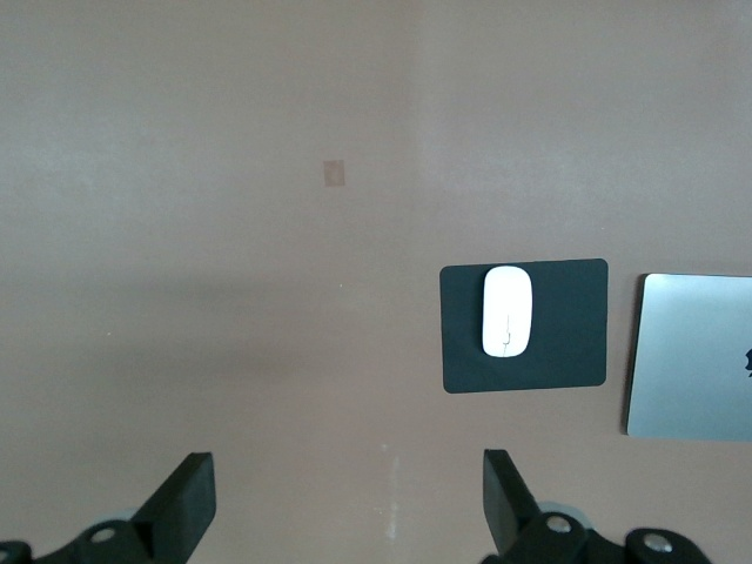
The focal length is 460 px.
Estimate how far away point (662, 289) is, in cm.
55.8
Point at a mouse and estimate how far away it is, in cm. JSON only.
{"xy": [508, 287], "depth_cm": 55.3}
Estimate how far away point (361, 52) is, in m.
0.523
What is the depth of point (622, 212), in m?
0.549
